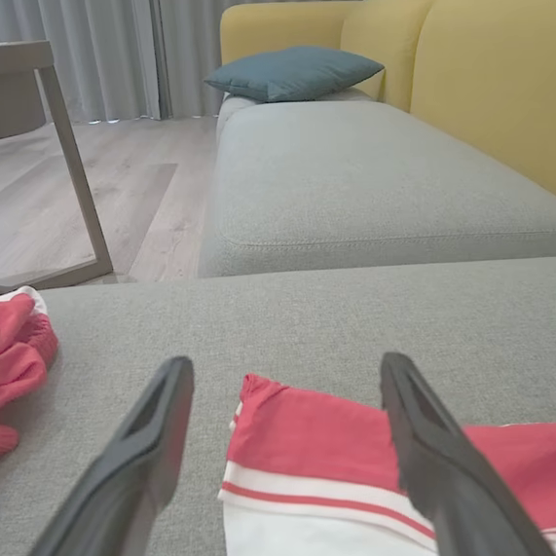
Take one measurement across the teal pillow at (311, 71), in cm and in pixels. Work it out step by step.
True size ≈ 62.6 cm
Edges: (209, 83), (381, 64)
Size in pixels = √((381 − 209)² + (83 − 64)²) = 173 px
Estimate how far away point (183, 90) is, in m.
3.426
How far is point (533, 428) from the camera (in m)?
0.235
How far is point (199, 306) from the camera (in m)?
0.406
